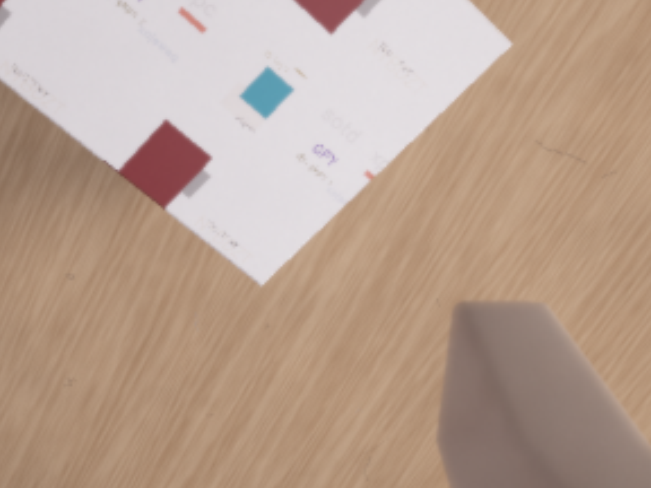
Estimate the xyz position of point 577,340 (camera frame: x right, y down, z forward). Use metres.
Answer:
(0.102, 0.039, 0.427)

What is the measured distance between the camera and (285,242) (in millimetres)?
283

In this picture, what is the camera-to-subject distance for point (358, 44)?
0.851 feet

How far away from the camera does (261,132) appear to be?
0.267m

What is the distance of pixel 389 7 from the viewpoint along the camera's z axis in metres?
0.256

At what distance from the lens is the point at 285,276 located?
398 mm

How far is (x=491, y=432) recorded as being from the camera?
0.271 feet

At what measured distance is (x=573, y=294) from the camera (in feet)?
1.369

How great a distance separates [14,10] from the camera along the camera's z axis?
9.62 inches

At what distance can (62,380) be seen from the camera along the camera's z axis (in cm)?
40.8
